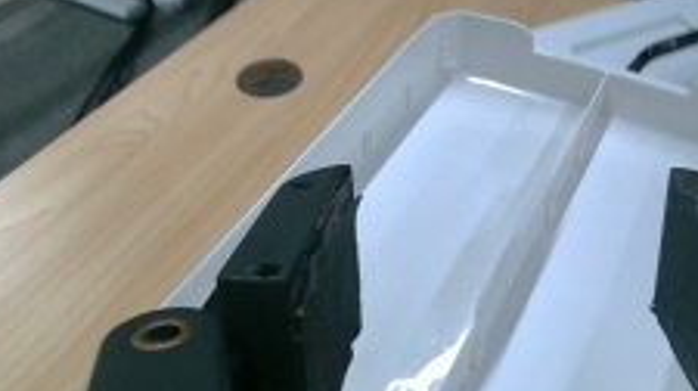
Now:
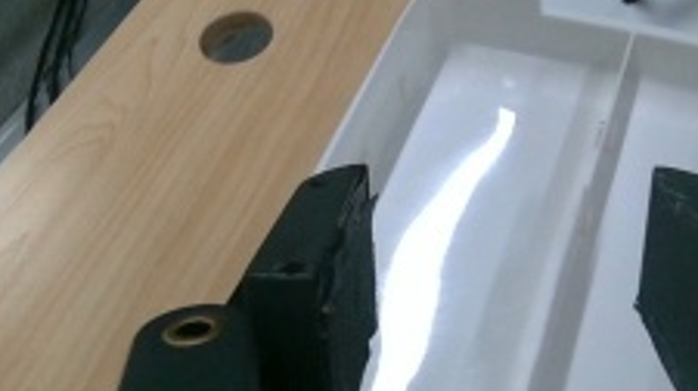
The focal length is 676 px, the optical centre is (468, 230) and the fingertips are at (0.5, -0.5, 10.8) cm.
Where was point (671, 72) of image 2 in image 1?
[637, 111]
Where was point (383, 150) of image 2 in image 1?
[375, 154]
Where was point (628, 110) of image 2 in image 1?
[598, 137]
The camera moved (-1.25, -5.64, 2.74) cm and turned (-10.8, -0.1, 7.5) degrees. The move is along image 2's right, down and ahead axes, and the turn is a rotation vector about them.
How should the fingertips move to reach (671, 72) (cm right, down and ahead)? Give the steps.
Match in image 1: (637, 111)
Lens distortion: small
With the camera's turn undone = (637, 111) rotated by (10.8, 0.1, -7.5) degrees = (621, -49)
Parallax in y = -49 - 72 = -121 px
Pixels from centre = -49 - 230 = -279 px
Depth = (focal length * move down - pixels from centre * move ahead) / parallax = (676 * (-5.64) - (-279) * 2.74) / (-121) = (-3812.64 - (-764.46)) / (-121) = -3048.18 / (-121) = 25.2 cm
Right of the camera = (x - centre x) * depth / focal length = (671 - 468) * 25.2 / 676 = 7.6 cm
Down from the camera = (y - centre y) * depth / focal length = (72 - 230) * 25.2 / 676 = -5.9 cm
From the fingertips = (right, down, depth) - fingertips = (7.6, -5.9, 25.2) - (0.5, -0.5, 10.8) = (7.1, -5.4, 14.4) cm
Between the fingers? no
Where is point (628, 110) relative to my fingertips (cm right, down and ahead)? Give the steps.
Match in image 1: (598, 137)
Lens distortion: small
With the camera's turn undone = (598, 137) rotated by (10.8, 0.1, -7.5) degrees = (583, -15)
Parallax in y = -15 - 110 = -125 px
Pixels from centre = -15 - 230 = -245 px
Depth = (focal length * move down - pixels from centre * move ahead) / parallax = (676 * (-5.64) - (-245) * 2.74) / (-125) = (-3812.64 - (-671.3)) / (-125) = -3141.34 / (-125) = 25.1 cm
Right of the camera = (x - centre x) * depth / focal length = (628 - 468) * 25.1 / 676 = 5.9 cm
Down from the camera = (y - centre y) * depth / focal length = (110 - 230) * 25.1 / 676 = -4.5 cm
From the fingertips = (right, down, depth) - fingertips = (5.9, -4.5, 25.1) - (0.5, -0.5, 10.8) = (5.4, -4.0, 14.3) cm
Between the fingers? no
